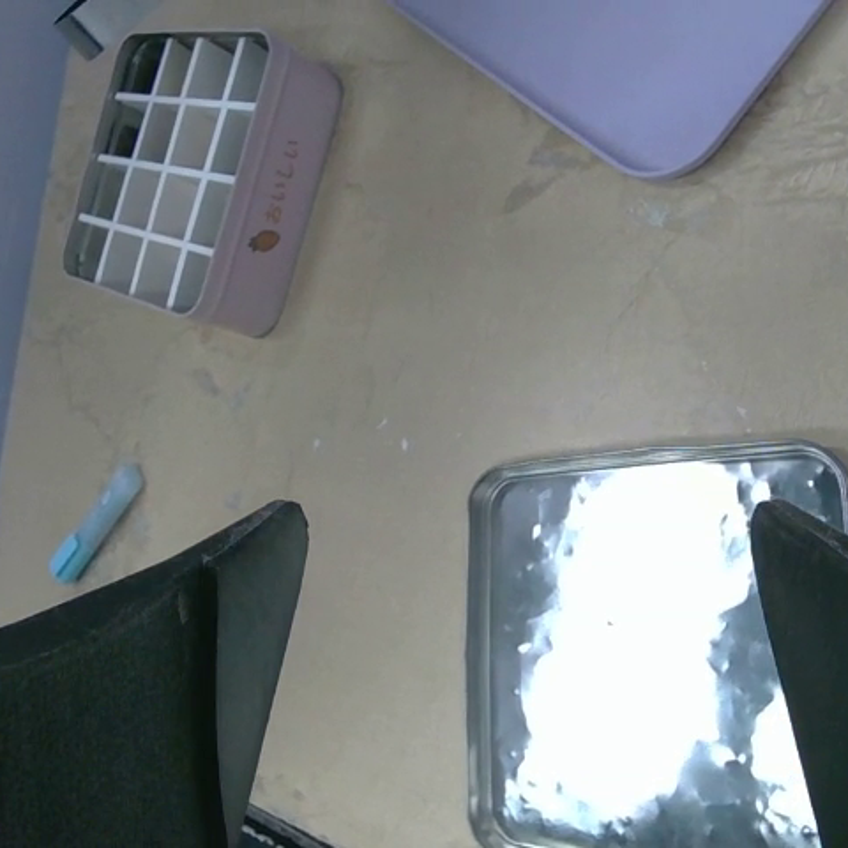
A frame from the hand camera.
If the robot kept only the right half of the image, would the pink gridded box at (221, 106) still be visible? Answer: no
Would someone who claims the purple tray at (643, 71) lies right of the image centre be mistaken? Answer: no
